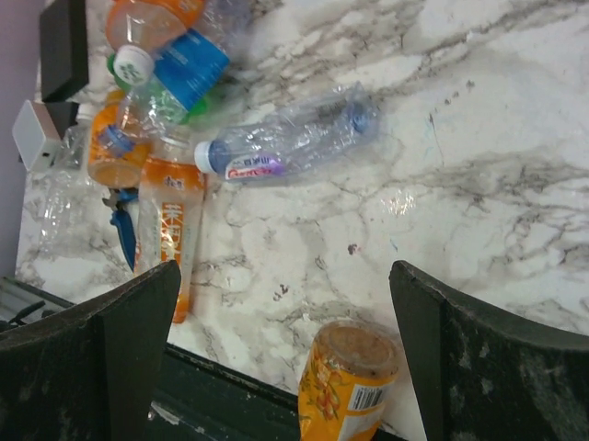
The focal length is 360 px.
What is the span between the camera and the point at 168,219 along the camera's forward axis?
1.201 ft

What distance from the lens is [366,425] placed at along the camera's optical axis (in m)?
0.251

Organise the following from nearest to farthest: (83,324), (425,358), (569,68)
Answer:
(83,324), (425,358), (569,68)

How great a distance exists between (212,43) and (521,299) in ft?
1.102

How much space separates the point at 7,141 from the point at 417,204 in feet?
2.457

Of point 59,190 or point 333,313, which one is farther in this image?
point 59,190

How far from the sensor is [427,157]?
0.279 m

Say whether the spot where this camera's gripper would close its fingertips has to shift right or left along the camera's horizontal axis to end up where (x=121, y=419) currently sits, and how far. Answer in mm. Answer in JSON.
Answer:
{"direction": "left", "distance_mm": 44}

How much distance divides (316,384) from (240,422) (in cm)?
15.3

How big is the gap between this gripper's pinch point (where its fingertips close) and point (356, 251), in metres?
0.166

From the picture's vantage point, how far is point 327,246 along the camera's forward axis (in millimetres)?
320

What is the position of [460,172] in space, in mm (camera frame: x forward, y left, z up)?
(266, -121, 38)

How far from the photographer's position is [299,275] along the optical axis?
0.333 meters

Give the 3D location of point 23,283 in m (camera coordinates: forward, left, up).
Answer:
(0.634, 0.488, -0.108)

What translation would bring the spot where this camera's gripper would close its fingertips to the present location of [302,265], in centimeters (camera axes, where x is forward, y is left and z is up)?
(18.3, -1.0, -1.9)

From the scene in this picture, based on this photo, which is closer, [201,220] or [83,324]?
[83,324]

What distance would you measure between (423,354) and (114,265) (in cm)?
47.6

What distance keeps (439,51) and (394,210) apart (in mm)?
129

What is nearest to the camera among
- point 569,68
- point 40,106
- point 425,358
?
point 425,358

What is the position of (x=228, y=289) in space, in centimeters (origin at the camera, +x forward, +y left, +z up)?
(37.7, 7.2, -7.0)

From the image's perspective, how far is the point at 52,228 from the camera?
58.4 cm

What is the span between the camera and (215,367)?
15.09 inches

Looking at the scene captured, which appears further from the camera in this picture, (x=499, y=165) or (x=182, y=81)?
(x=182, y=81)

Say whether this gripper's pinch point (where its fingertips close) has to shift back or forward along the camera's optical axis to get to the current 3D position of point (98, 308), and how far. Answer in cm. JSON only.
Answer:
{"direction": "back", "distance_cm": 5.2}

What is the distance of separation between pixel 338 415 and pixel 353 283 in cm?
10.4

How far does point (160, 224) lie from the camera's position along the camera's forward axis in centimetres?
36.6

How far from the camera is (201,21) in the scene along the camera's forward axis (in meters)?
0.342
